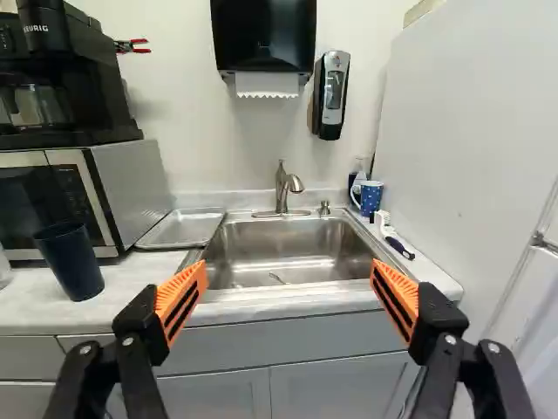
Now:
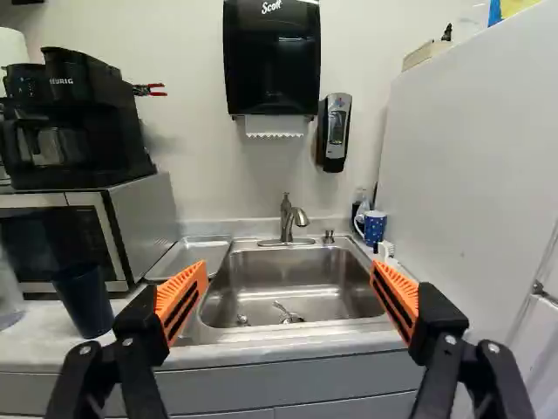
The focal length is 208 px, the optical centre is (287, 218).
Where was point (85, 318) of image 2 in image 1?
[71, 279]
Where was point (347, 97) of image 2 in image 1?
[345, 55]
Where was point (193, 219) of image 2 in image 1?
[185, 191]
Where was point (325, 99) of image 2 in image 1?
[322, 58]
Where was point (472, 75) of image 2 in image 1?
[476, 22]
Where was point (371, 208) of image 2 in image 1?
[368, 178]
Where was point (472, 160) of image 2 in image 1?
[475, 113]
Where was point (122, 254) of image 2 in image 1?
[109, 218]
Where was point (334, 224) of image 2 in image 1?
[330, 195]
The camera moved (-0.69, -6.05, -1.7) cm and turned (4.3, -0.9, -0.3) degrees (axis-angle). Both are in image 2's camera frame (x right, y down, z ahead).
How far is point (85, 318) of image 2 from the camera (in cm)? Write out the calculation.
Match in image 1: (71, 279)
Lens distortion: too large to triangulate
Depth ≈ 45.8 cm
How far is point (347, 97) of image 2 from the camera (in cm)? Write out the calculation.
Match in image 1: (345, 55)
Lens distortion: small
Corrected for the turn = (345, 55) rotated by (-4.3, 0.9, 0.3) degrees = (346, 78)
Parallax in y = 78 − 97 = -19 px
Pixels from centre = 78 − 218 = -140 px
Depth = (focal length × move down − pixels from centre × move ahead) ÷ parallax = (208 × (-6.05) − (-140) × (-1.7)) ÷ (-19) = (-1258.4 − 238) ÷ (-19) = -1496.4 ÷ (-19) = 78.8 cm
